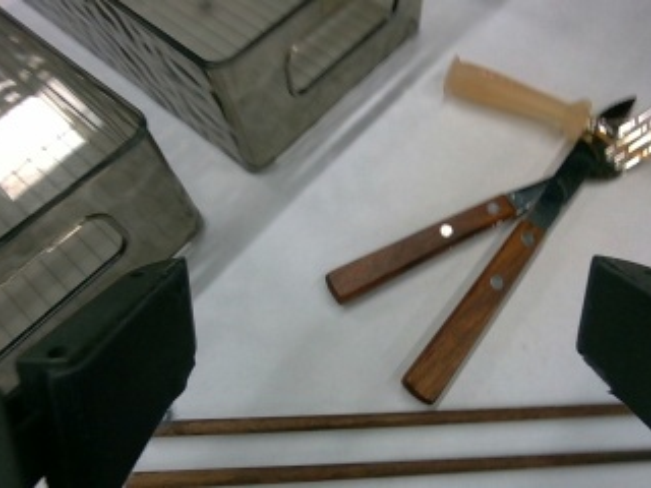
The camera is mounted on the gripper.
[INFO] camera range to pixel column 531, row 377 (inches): 7
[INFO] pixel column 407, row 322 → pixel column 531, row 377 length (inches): 2
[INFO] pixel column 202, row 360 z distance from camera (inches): 8
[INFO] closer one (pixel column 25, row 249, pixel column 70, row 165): pixel column 25, row 249
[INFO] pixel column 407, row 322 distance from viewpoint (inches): 8
